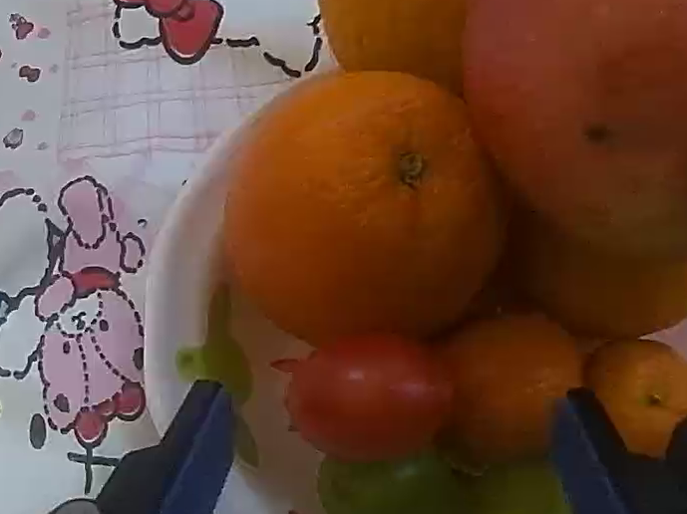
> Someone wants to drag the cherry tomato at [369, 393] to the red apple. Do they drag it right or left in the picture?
Right.
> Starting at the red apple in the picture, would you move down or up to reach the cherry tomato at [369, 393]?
Down.
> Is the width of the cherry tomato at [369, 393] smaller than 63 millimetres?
Yes.
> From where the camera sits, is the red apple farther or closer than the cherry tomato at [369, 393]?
Closer.
